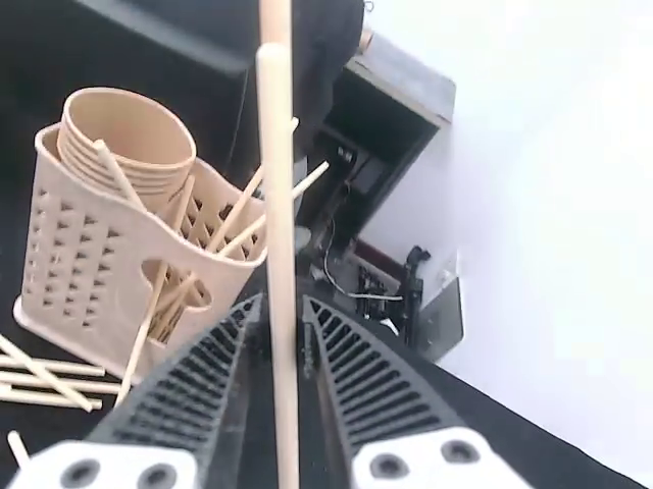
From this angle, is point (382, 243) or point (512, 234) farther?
point (382, 243)

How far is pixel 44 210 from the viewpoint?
0.944 ft

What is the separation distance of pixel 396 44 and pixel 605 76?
1.643 ft

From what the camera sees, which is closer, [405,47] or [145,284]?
[145,284]

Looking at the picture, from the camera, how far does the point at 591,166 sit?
93.5 centimetres

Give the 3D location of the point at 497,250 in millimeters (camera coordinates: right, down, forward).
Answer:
(406, 27, 1066)

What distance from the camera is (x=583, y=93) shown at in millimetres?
1056

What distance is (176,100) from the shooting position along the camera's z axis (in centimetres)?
46.0

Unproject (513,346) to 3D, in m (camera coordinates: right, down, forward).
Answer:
(0.371, 0.210, 0.894)

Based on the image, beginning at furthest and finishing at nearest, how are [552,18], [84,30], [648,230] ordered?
1. [552,18]
2. [648,230]
3. [84,30]

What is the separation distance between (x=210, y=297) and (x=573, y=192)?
2.865 feet

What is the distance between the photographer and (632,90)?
3.044ft

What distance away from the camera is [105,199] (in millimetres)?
273

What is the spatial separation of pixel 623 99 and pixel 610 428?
0.65 metres

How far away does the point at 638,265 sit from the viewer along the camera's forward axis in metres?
0.73

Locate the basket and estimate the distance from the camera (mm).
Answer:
(93, 276), 309 mm

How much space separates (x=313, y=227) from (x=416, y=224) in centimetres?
30.7

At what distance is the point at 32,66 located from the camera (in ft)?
1.53
